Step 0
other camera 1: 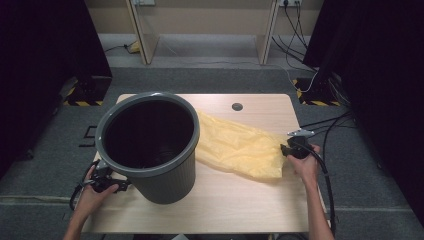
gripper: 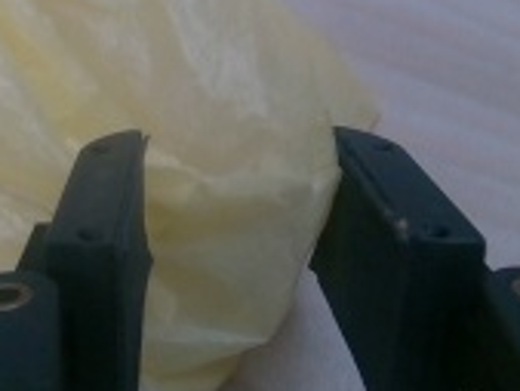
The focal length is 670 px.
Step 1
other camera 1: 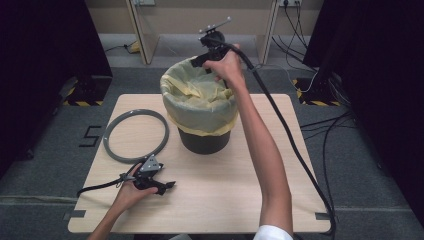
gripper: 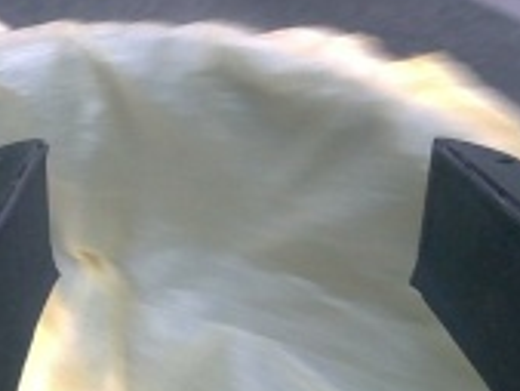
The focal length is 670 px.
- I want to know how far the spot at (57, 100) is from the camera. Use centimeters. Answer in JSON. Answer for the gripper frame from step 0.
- {"answer_cm": 11.1}
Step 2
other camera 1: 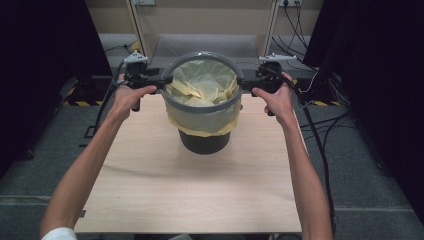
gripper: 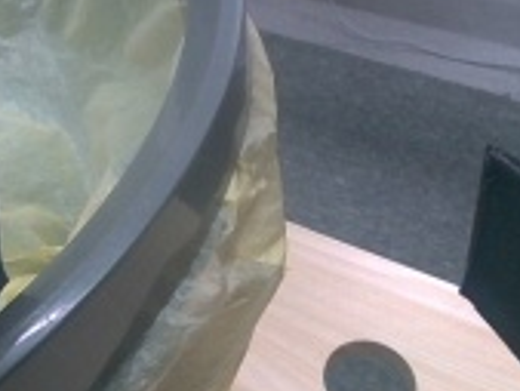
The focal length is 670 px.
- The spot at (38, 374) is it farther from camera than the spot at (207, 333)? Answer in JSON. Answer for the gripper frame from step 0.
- {"answer": false}
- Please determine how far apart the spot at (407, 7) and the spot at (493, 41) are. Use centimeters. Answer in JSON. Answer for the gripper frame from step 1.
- {"answer_cm": 19.3}
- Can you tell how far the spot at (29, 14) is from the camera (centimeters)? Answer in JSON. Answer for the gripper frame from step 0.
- {"answer_cm": 11.5}
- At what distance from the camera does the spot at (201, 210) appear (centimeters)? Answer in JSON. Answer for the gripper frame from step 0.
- {"answer_cm": 9.4}
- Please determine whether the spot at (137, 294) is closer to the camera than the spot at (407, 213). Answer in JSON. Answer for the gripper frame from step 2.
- {"answer": true}
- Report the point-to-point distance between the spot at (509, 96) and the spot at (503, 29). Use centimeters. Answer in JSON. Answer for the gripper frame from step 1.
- {"answer_cm": 19.5}
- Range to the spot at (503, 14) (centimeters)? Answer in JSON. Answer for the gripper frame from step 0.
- {"answer_cm": 16.6}
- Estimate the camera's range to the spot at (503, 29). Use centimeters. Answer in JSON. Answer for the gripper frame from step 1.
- {"answer_cm": 149.7}
